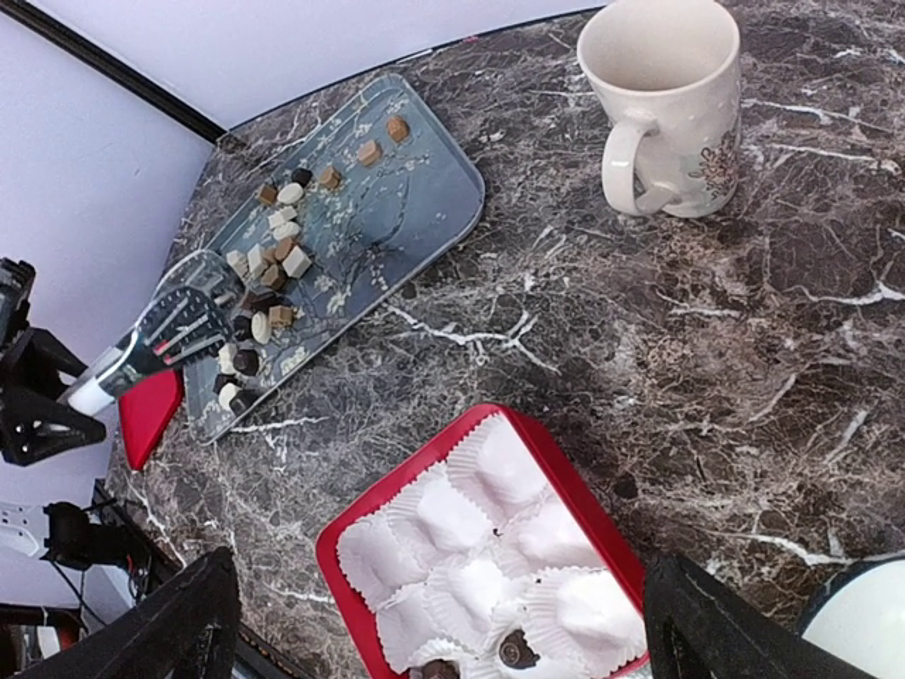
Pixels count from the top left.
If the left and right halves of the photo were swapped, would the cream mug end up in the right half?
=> No.
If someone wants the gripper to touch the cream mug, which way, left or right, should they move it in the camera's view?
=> Right.
